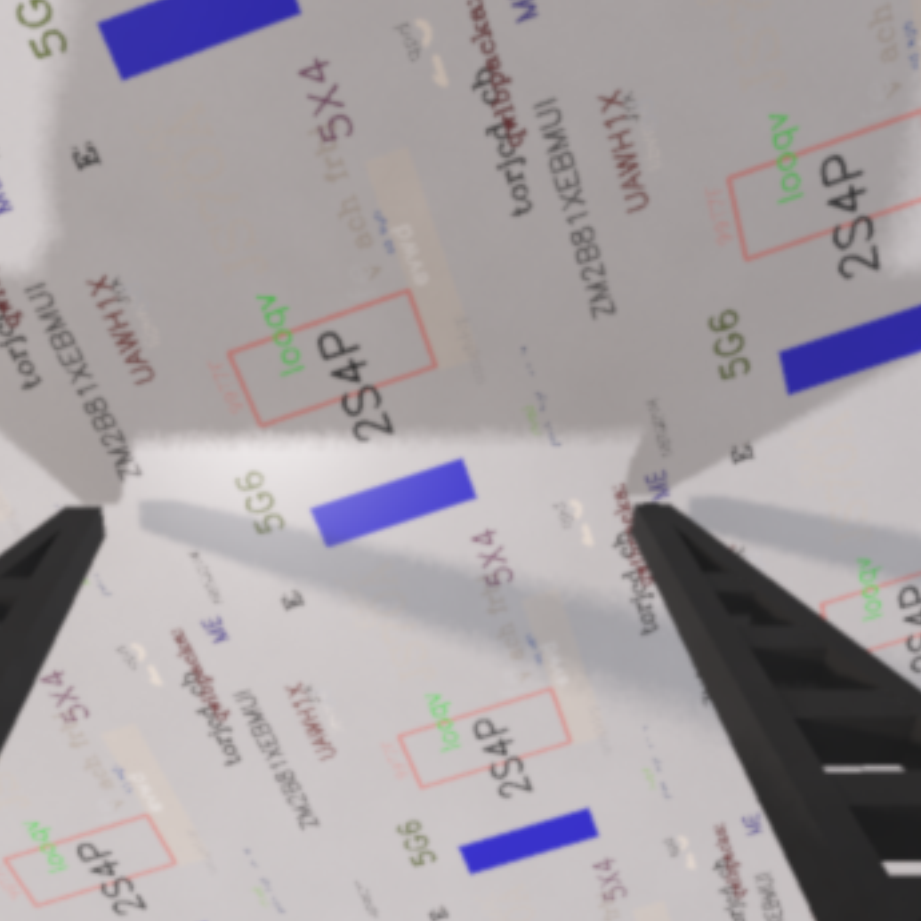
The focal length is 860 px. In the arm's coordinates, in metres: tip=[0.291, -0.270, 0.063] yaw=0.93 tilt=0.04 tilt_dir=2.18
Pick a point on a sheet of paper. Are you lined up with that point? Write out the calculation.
Sheet of paper: pixel (441, 321)
Spot straight below the gripper: (370, 498)
Error right in the picture ≈ 0.008 m
Error up in the picture ≈ 0.024 m
Picture right, in the arm's axes = (cos(yaw), sin(yaw)) = (cos(0.93), sin(0.93)) = (0.598, 0.802)
Picture up, in the arm's axes = (-sin(yaw), cos(yaw)) = (-0.802, 0.598)
Move = error right × picture right + error up × picture up = 0.008 × (0.598, 0.802) + 0.024 × (-0.802, 0.598) = (-0.014, 0.021) m
Goal = tip + move = (0.291, -0.270) + (-0.014, 0.021) = (0.277, -0.249) m
Length of the move = √((-0.014)² + 0.021²) = 0.025 m
Lined up (within 0.02 m)? 0.025 ≥ 0.02, so no
